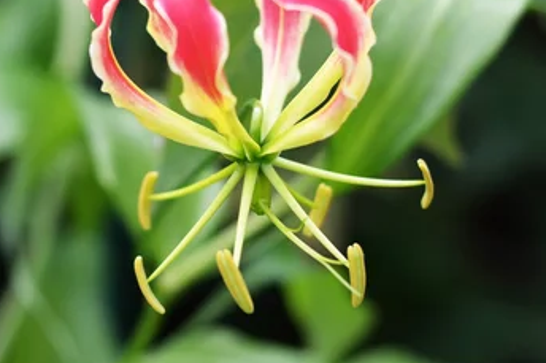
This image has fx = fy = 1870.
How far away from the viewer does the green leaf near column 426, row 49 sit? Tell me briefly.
That's 542mm.
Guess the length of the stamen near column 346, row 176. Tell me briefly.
Around 41mm long.
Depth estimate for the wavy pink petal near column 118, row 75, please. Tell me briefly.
Somewhere near 459mm.
